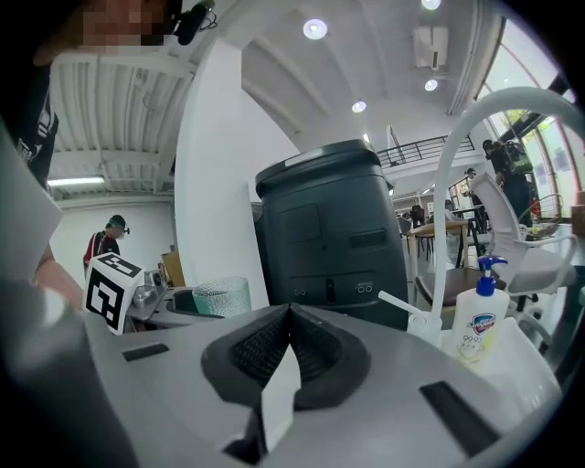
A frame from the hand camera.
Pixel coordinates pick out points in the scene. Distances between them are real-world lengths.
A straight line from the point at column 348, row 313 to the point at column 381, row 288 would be 14.2cm long.
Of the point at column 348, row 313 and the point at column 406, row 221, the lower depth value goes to the point at column 348, row 313.
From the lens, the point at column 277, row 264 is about 53.9cm away.
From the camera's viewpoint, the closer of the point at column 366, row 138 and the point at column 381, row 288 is the point at column 381, row 288.
